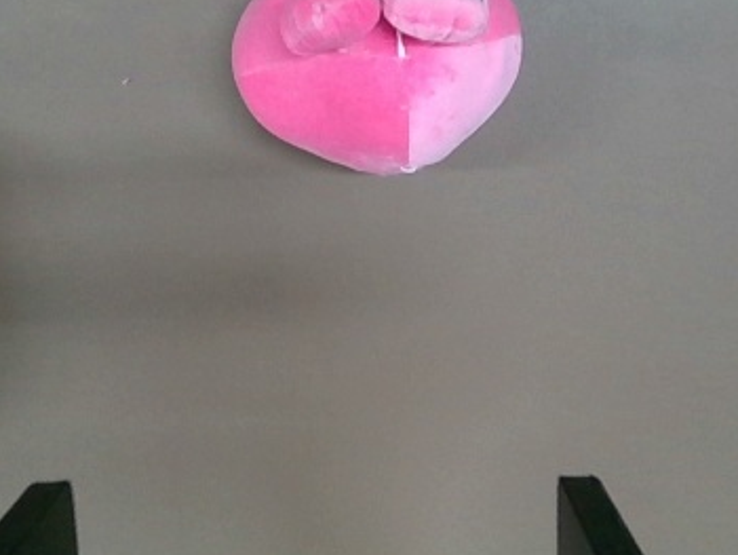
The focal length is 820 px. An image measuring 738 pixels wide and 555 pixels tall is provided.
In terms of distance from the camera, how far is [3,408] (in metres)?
0.684

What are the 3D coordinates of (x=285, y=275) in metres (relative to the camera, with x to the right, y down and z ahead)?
(-0.065, -0.003, 0.643)

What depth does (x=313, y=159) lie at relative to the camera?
2.015ft

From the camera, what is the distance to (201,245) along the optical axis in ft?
2.090

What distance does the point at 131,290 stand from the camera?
65.0 centimetres

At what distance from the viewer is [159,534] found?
71.7 centimetres

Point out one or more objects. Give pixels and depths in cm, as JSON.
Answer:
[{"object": "toy", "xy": [378, 72], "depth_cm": 45.0}]

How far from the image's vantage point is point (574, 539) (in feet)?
0.476

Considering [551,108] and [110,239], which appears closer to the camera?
[551,108]

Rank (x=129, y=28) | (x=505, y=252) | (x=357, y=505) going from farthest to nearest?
(x=357, y=505) > (x=505, y=252) > (x=129, y=28)

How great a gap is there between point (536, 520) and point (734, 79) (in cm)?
38.8

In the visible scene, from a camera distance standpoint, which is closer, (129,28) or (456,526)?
(129,28)

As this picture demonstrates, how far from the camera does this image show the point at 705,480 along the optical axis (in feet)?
2.251

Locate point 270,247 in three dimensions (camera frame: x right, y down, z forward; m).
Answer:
(-0.076, -0.024, 0.636)

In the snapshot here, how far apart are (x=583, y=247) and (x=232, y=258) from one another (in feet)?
0.890

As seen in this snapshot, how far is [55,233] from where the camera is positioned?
0.637m

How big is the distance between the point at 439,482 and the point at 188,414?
21.4cm

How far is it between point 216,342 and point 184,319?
31 mm
